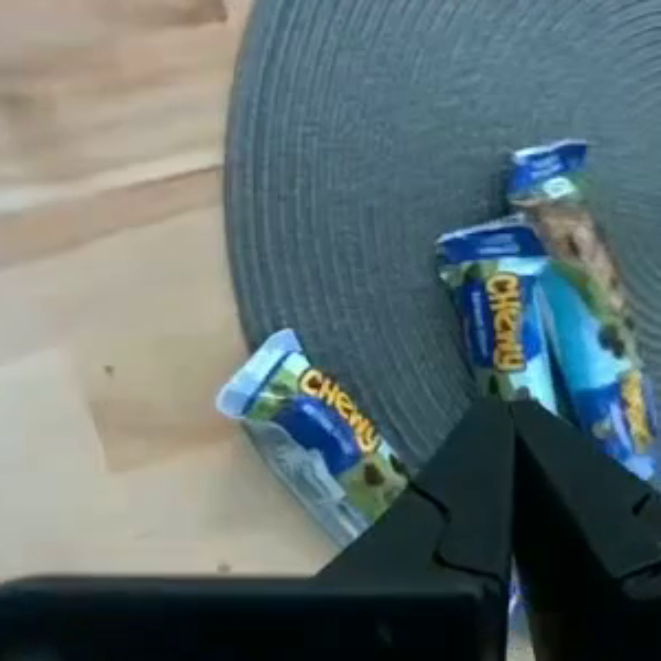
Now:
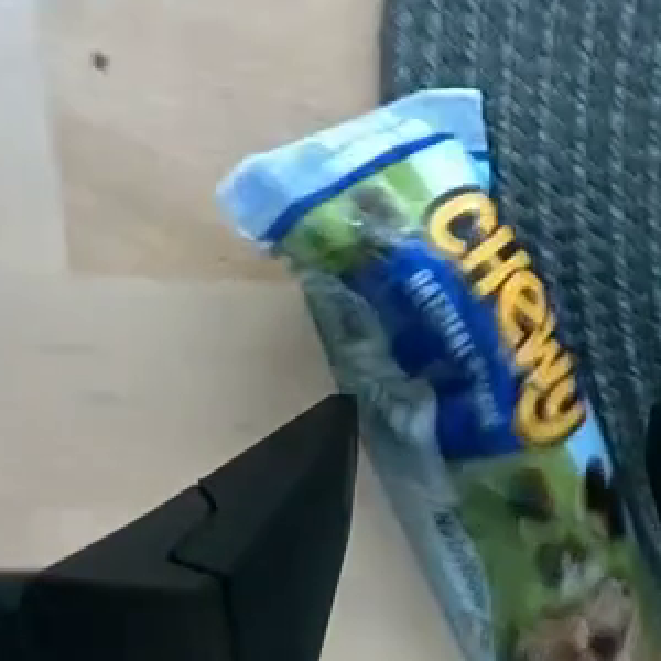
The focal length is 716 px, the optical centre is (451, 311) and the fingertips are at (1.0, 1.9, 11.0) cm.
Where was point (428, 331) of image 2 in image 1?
[314, 426]
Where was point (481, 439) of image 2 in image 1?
[347, 461]
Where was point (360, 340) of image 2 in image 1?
[281, 445]
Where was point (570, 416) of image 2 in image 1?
[375, 439]
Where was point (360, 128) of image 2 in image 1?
[256, 360]
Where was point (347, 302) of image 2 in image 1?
[274, 430]
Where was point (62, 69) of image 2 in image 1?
[89, 378]
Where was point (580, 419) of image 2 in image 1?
[380, 441]
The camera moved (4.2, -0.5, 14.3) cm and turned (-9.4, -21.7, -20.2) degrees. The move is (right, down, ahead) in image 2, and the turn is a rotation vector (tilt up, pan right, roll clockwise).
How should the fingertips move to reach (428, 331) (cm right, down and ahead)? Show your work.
Same point in image 1: (314, 426)
Lens distortion: small
Without the rotation = (314, 426) rotated by (9.4, 21.7, 20.2) degrees = (573, 302)
Disparity in x = 573 - 428 = 145 px
Pixels from centre = 573 - 451 = 122 px
Depth = (focal length · move right - pixels from centre · move ahead) / disparity = (716 · 4.2 - 122 · 14.3) / 145 = (3007.2 - 1744.6) / 145 = 1262.6 / 145 = 8.7 cm
Right of the camera = (x - centre x) · depth / focal length = (428 - 451) · 8.7 / 716 = -0.3 cm
Down from the camera = (y - centre y) · depth / focal length = (331 - 311) · 8.7 / 716 = 0.2 cm
Offset = (right, down, depth) - fingertips = (-0.3, 0.2, 8.7) - (1.0, 1.9, 11.0) = (-1.3, -1.7, -2.3) cm
Is that point where the fingertips would close? no
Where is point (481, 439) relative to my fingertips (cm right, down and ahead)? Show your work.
Same point in image 1: (347, 461)
Lens distortion: small
Without the rotation = (347, 461) rotated by (9.4, 21.7, 20.2) degrees = (591, 346)
Disparity in x = 591 - 481 = 110 px
Pixels from centre = 591 - 451 = 140 px
Depth = (focal length · move right - pixels from centre · move ahead) / disparity = (716 · 4.2 - 140 · 14.3) / 110 = (3007.2 - 2002) / 110 = 1005.2 / 110 = 9.1 cm
Right of the camera = (x - centre x) · depth / focal length = (481 - 451) · 9.1 / 716 = 0.4 cm
Down from the camera = (y - centre y) · depth / focal length = (439 - 311) · 9.1 / 716 = 1.6 cm
Offset = (right, down, depth) - fingertips = (0.4, 1.6, 9.1) - (1.0, 1.9, 11.0) = (-0.6, -0.3, -1.9) cm
Is that point where the fingertips would close? yes
